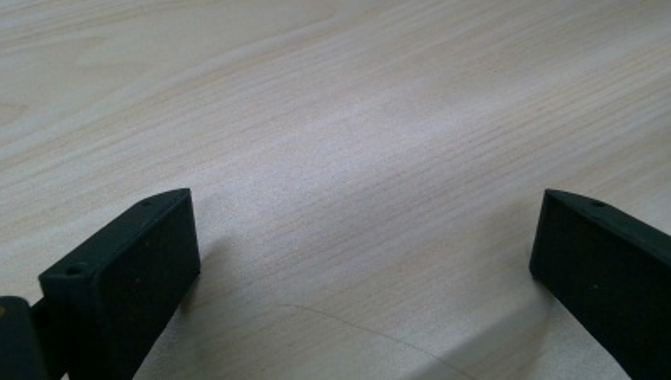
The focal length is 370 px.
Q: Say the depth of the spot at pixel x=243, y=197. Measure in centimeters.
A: 11.5
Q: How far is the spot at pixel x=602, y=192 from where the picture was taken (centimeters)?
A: 11.7
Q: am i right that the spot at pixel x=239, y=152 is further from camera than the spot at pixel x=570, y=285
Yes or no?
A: yes
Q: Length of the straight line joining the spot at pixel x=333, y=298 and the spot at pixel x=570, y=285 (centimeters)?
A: 5.7
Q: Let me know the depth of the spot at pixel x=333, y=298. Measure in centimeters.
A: 10.1
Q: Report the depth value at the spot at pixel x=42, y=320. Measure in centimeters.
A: 5.8
